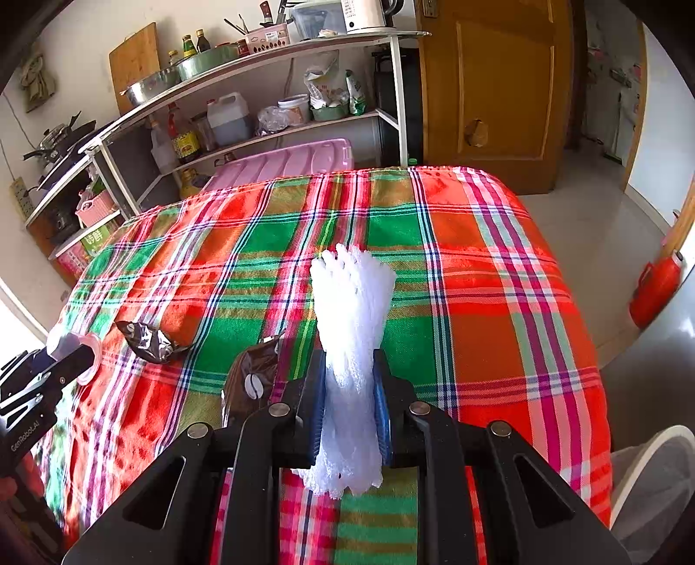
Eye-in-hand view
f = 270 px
1. Farther one, the spot at (546,380) or the spot at (255,327)?
the spot at (255,327)
2. What's the camera's distance to the spot at (289,135)? Answer in inches. A rough figure will do.
38 inches
3. Okay, how far behind the spot at (559,341) does the spot at (152,164) sit? Answer in inches. A rough figure will do.
28 inches
4. Which is the closer of the two, the spot at (178,397) or the spot at (372,495)?
the spot at (372,495)
5. how far apart the spot at (559,341) and the spot at (372,495)
Answer in inches. A rough figure will do.
5 inches
